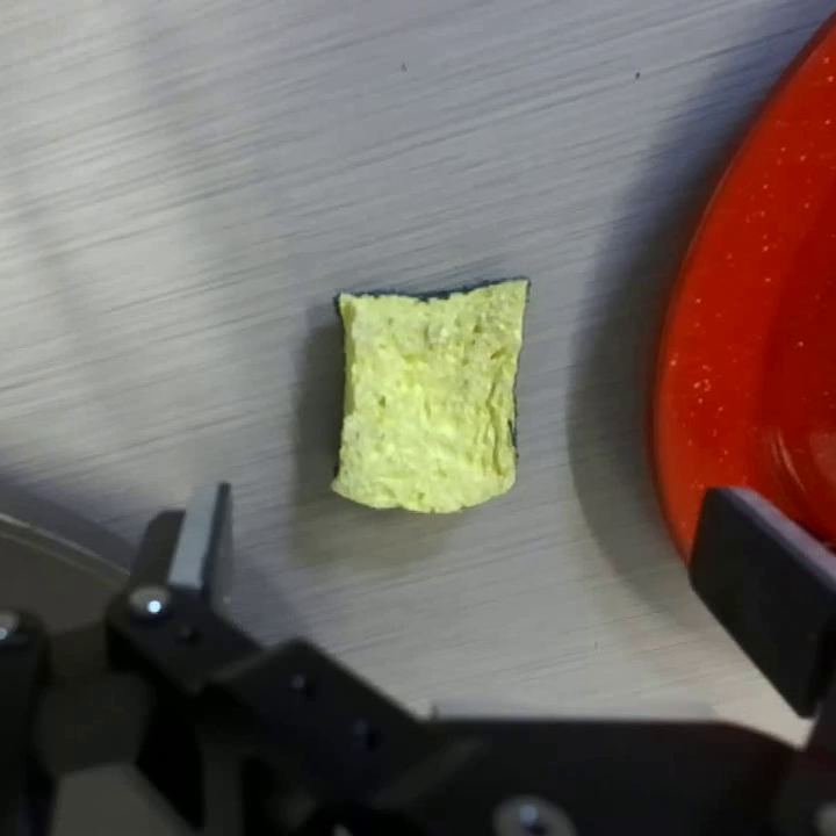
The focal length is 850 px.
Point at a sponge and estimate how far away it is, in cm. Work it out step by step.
Position in the image: (427, 402)
Edge pixels: (426, 512), (432, 296)
Span in the image = √((432 − 426)² + (512 − 296)²) = 216 px
Physical span ≈ 6.4 cm
Distance = focal length × physical span / span in the image = 850 × 6.4 / 216 = 25.2 cm
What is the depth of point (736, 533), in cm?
14.5
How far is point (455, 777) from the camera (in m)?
0.078
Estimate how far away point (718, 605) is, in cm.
15.2
